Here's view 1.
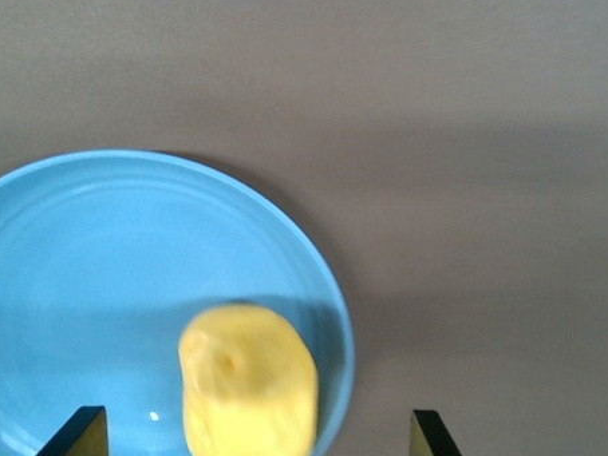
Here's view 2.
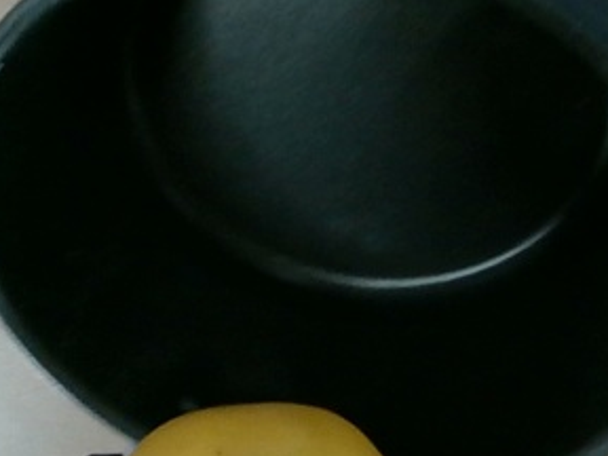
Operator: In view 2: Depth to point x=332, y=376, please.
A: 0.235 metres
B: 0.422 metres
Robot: A: 0.235 metres
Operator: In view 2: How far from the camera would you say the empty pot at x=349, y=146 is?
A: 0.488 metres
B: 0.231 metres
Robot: B: 0.231 metres
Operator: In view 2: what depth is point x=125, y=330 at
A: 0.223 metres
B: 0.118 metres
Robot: A: 0.223 metres
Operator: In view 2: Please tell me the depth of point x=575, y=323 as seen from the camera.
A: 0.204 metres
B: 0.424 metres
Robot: A: 0.204 metres
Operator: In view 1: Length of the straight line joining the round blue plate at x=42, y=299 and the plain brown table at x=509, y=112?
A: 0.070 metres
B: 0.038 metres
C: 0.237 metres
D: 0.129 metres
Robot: C: 0.237 metres
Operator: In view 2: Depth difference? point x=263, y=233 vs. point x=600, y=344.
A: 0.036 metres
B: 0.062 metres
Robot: B: 0.062 metres
